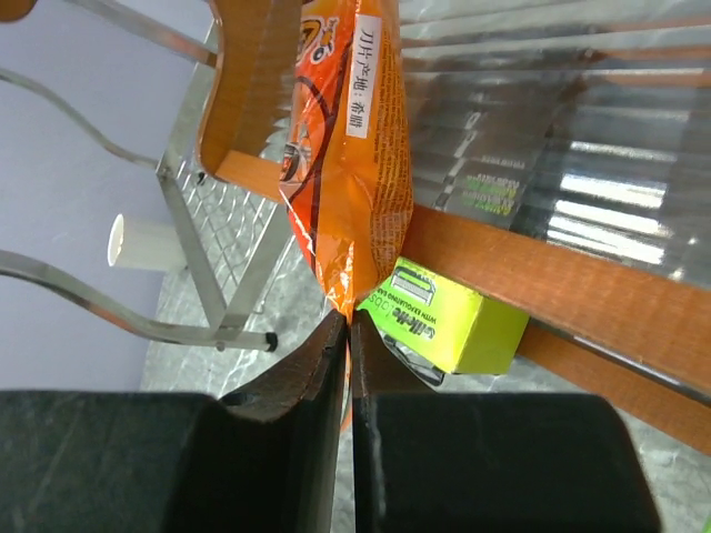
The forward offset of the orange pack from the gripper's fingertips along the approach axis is 2.0 centimeters.
